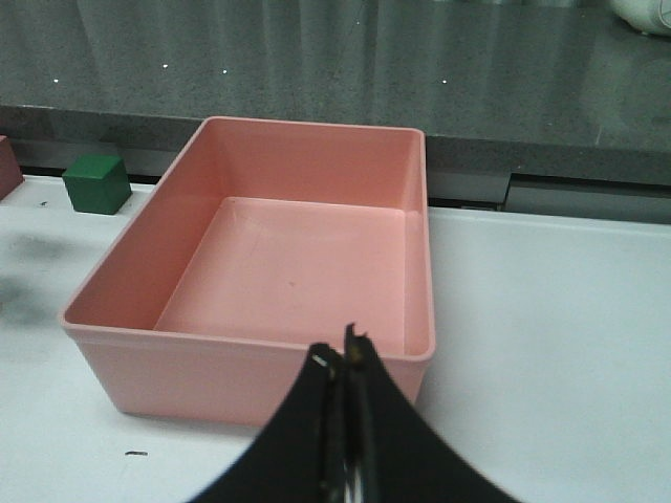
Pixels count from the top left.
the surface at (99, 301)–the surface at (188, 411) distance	103 mm
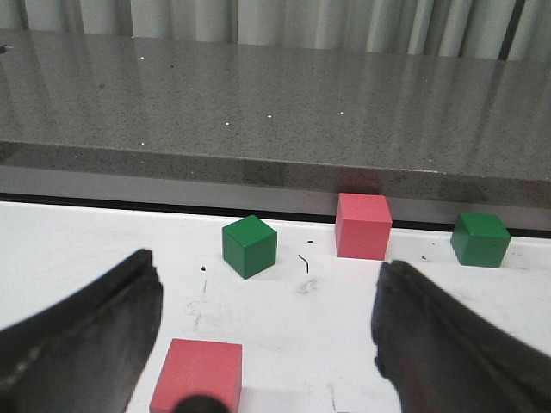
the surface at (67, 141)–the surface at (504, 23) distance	993 mm
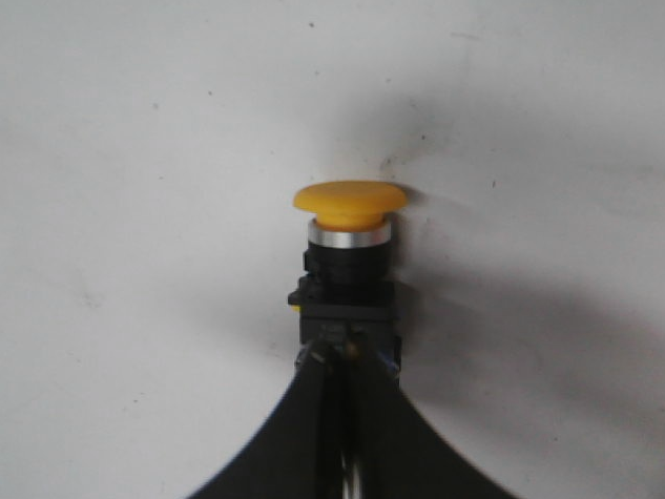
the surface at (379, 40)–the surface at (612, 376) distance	146 mm
